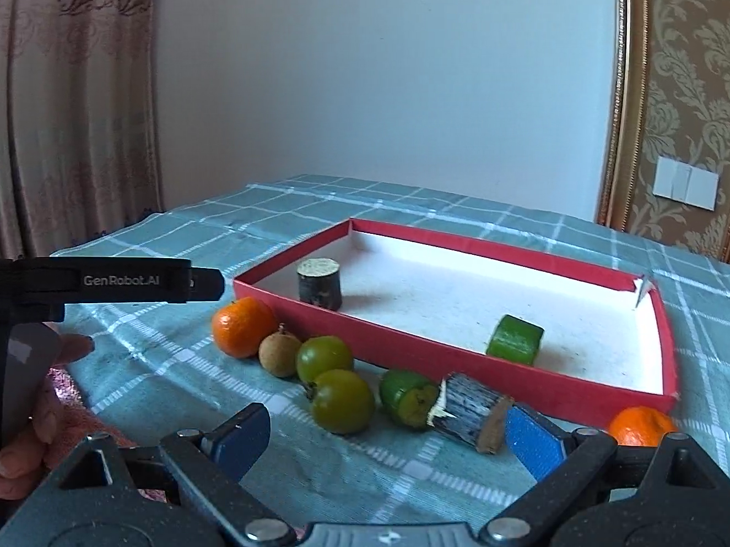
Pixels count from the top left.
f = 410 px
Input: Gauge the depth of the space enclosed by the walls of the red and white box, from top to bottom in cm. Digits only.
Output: 3
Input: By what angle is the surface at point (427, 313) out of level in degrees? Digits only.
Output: 1
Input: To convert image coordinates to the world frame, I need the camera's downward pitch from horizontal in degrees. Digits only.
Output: 24
